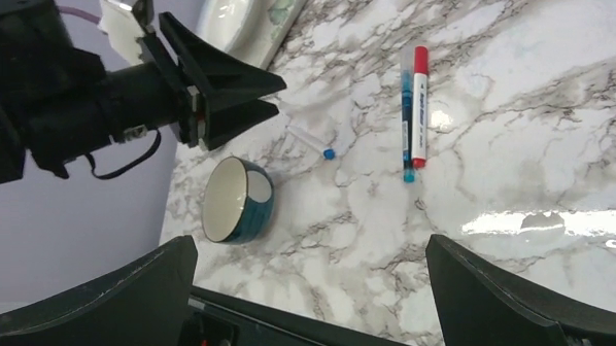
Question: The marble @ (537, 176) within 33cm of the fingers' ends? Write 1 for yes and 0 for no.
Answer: 1

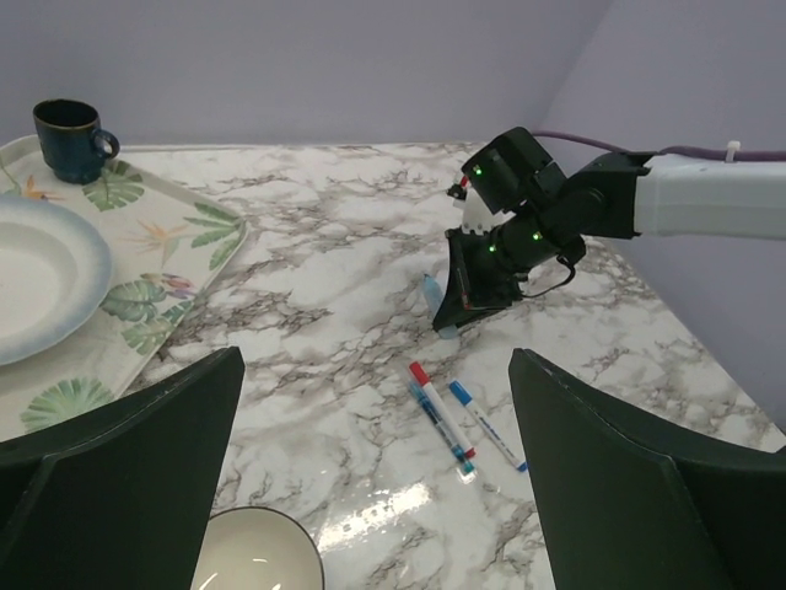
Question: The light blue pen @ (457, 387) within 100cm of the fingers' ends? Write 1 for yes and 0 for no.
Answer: 1

